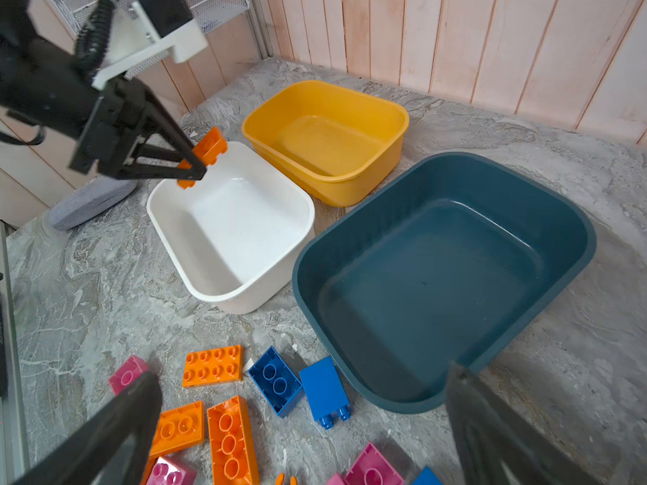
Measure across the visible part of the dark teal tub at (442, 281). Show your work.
Actual size: about 24.7 cm
Opposite edges: (333, 360), (538, 182)
Apparent size = sqrt((538 - 333)^2 + (360 - 182)^2) = 271 px
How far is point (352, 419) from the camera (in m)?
0.256
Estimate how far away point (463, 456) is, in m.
0.087
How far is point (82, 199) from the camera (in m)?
0.516
